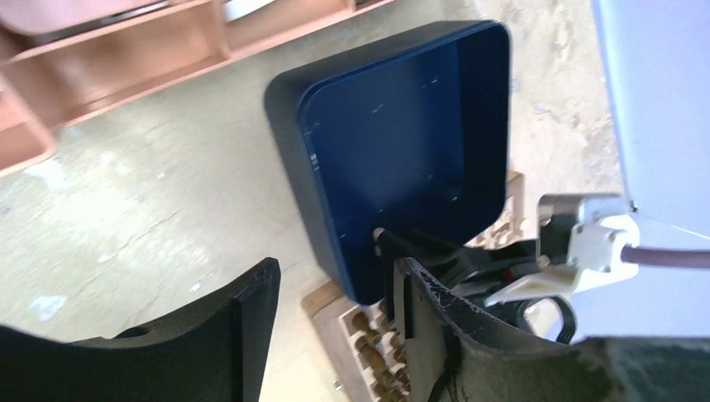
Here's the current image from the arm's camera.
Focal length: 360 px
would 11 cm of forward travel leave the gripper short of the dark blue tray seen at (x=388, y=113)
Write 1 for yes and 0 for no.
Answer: 1
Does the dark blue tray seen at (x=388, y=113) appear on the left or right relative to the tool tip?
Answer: Hmm, right.
